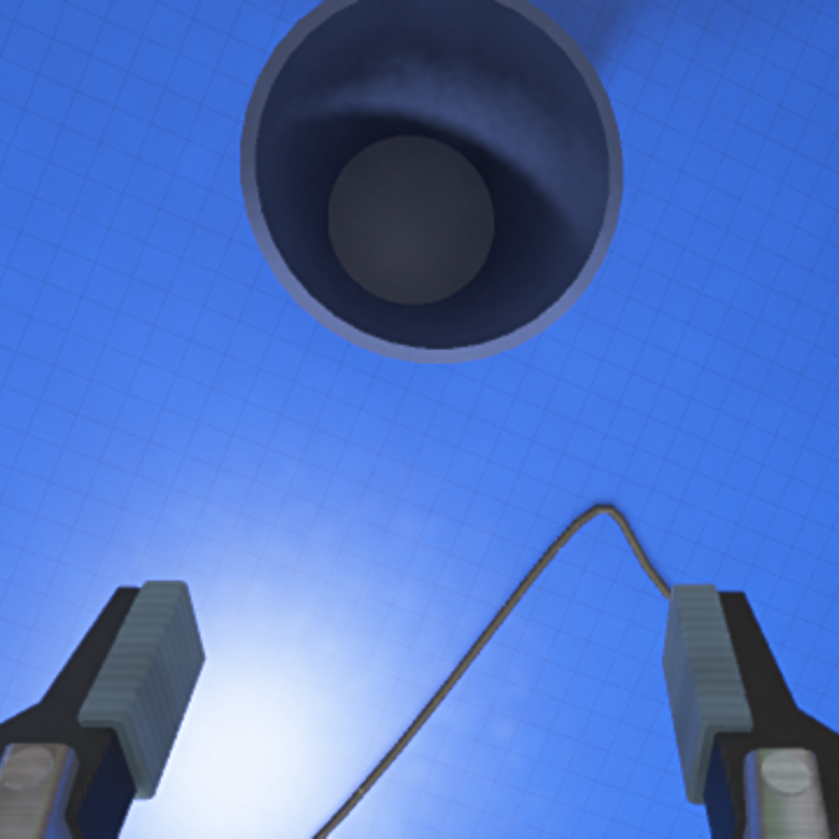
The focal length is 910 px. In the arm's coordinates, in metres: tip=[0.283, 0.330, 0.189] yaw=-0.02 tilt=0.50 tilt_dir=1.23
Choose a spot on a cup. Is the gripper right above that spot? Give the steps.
Cup: at (432, 173)
Going straight down, the gripper lands at: (387, 454)
Offset right in the image ≈ 0.014 m
Offset up in the image ≈ 0.083 m
Image right, in the arm's axes = (cos(yaw), sin(yaw)) = (cos(-0.02), sin(-0.02)) = (1.000, -0.020)
Image up, in the arm's axes = (-sin(yaw), cos(yaw)) = (0.020, 1.000)
Move = offset right × image right + offset up × image up = 0.014 × (1.000, -0.020) + 0.083 × (0.020, 1.000) = (0.016, 0.083) m
Target = tip + move = (0.283, 0.330) + (0.016, 0.083) = (0.299, 0.413) m
Length of the move = √(0.016² + 0.083²) = 0.085 m
Lined up (within 0.02 m)? 0.085 ≥ 0.02, so no
